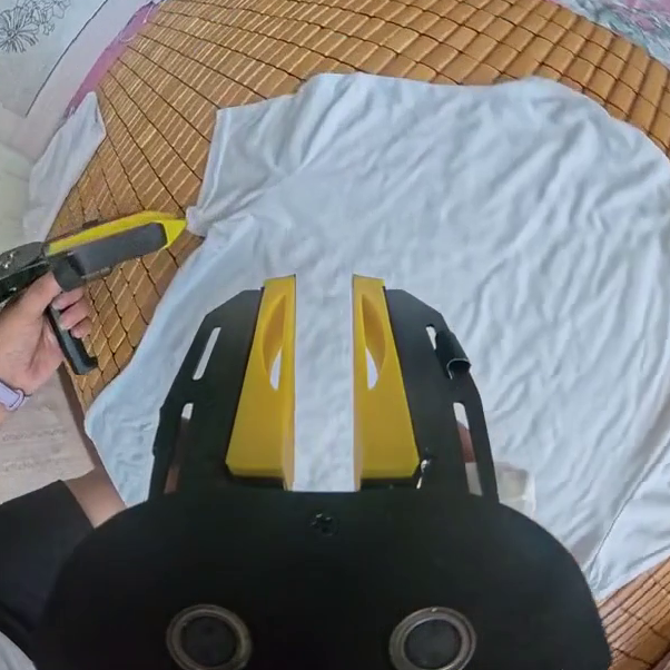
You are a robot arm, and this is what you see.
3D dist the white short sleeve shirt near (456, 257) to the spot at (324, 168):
14.5 cm
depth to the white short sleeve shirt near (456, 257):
22.7 cm
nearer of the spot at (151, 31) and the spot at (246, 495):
the spot at (246, 495)
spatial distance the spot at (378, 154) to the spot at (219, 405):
25.4 cm
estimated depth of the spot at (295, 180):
27.0 cm
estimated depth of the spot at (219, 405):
7.3 cm
